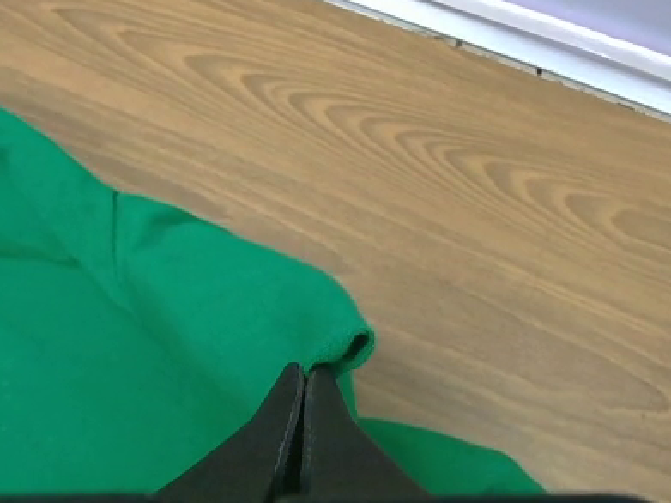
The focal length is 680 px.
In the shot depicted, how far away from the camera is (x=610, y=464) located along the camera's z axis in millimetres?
277

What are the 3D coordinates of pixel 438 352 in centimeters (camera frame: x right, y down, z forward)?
(4.6, 4.5, 30.1)

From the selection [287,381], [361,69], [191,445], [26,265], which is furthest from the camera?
[361,69]

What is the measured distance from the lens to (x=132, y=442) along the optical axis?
283 millimetres

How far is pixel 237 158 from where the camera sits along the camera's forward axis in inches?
13.61

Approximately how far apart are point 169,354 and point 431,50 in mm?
206

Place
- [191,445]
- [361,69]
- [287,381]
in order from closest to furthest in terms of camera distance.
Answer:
[287,381], [191,445], [361,69]

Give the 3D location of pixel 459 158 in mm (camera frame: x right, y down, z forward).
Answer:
(61, -45, 337)

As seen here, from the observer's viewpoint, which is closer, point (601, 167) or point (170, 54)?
point (601, 167)

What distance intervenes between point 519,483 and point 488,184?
140 millimetres

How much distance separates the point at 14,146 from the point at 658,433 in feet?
1.073

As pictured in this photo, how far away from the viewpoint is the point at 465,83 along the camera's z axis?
1.160 ft

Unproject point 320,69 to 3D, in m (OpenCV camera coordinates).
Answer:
(-0.008, -0.095, 0.363)

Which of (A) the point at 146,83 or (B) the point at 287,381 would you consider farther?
(A) the point at 146,83

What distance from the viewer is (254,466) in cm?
8.9

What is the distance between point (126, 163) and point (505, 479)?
237 mm

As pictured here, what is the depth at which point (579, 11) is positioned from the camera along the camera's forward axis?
14.30 inches

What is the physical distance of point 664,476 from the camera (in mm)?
274

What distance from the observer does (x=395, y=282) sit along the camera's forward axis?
0.315 metres

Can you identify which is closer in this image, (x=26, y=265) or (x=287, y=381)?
(x=287, y=381)

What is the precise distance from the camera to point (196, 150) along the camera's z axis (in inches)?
13.75

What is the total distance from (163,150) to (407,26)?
14.7 centimetres

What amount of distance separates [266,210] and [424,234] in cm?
7.7
